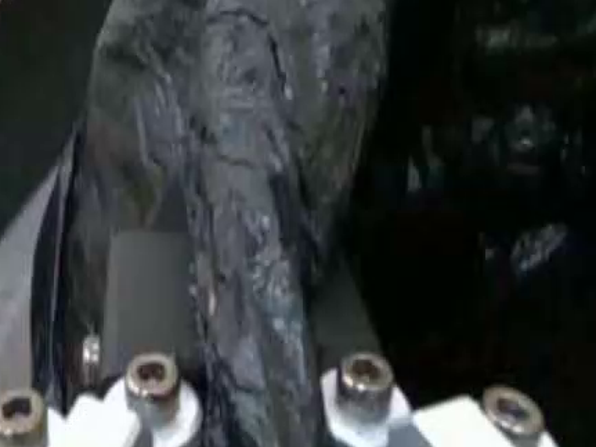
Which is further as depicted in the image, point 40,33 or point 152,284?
point 40,33

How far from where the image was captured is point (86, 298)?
0.436 ft

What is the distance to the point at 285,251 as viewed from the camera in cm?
10.0

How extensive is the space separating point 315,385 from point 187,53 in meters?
0.057

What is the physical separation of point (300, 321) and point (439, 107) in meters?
0.096

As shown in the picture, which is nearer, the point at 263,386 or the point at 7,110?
the point at 263,386

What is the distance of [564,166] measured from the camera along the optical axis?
196mm

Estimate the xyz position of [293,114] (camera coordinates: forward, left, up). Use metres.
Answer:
(0.111, 0.001, 0.013)

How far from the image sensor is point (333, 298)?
114 millimetres

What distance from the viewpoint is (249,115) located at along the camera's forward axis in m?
0.106

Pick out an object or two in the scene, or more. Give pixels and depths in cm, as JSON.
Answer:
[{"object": "black bag", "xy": [242, 278], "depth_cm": 9.7}]

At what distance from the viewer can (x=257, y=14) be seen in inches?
4.50

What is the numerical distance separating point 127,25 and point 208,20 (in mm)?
28

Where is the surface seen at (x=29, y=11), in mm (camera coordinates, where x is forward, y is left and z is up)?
(409, 173, 103)

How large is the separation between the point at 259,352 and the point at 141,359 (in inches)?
0.66

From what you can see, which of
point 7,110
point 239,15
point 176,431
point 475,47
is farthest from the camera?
point 7,110

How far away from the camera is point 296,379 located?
0.304ft

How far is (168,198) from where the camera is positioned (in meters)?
0.125
